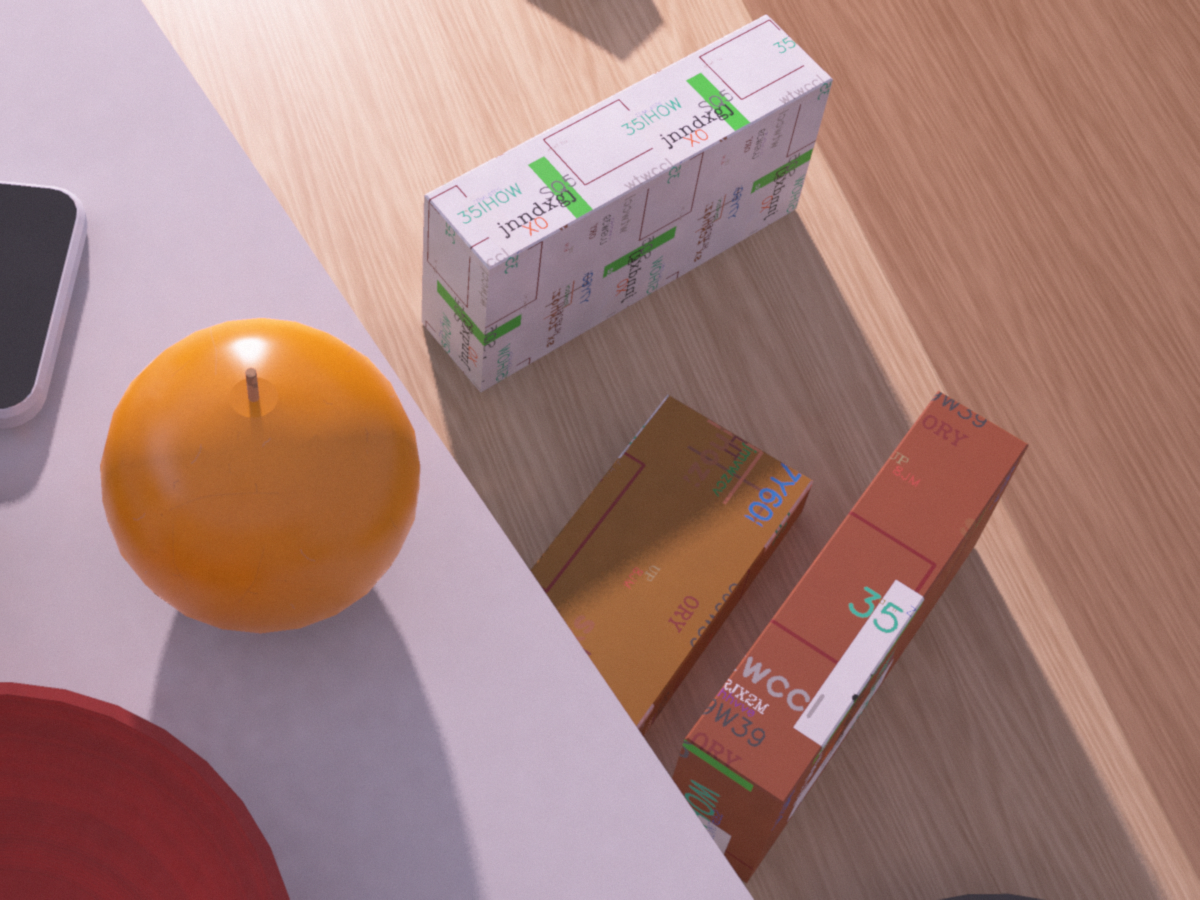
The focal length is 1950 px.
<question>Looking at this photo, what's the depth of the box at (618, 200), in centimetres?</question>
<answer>Around 75.2 centimetres.</answer>
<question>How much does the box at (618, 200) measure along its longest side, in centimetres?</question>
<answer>Around 19.1 centimetres.</answer>
